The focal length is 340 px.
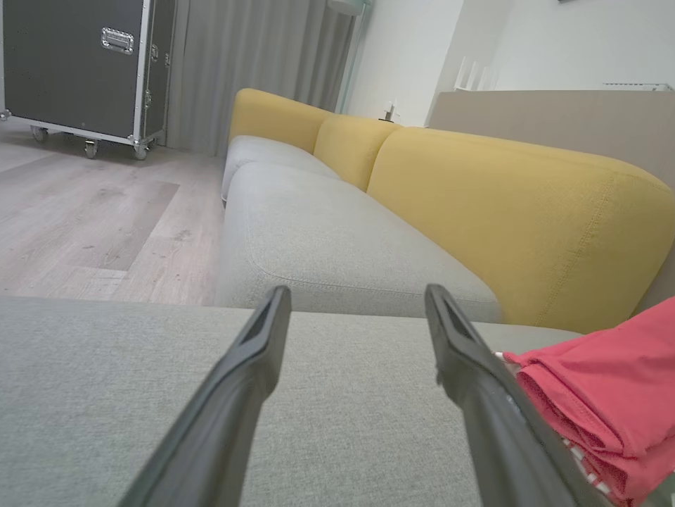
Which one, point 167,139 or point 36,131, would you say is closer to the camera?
point 36,131

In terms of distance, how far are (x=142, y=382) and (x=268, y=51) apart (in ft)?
11.68

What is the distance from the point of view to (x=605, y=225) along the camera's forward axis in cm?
63.2

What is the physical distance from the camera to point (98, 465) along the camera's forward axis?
0.559 ft

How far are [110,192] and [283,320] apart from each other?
1947 mm

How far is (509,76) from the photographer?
1.64m

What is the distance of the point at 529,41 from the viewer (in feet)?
5.03

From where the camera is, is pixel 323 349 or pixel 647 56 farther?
pixel 647 56

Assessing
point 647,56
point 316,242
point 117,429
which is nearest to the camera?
point 117,429

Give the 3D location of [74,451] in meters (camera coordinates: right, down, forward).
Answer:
(-0.137, 0.103, 0.175)

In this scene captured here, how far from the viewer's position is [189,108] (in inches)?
125.26

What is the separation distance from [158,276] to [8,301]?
83.8 centimetres

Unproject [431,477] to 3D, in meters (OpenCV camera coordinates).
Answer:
(0.059, 0.141, 0.205)

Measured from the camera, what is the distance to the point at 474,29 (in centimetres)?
170.5

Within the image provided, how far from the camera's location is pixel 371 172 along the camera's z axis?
5.550 feet

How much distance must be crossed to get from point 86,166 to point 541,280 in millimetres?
2325

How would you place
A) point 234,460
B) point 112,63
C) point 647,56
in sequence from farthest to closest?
point 112,63 > point 647,56 > point 234,460

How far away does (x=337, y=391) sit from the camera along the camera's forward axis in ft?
0.86

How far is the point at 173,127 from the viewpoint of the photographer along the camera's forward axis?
3.20 meters

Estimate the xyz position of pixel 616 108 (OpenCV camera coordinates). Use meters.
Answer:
(0.771, -0.402, 0.904)

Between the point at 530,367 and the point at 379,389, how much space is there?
0.14 meters

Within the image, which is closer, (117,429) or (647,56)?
(117,429)

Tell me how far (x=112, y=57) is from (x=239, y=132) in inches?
33.29
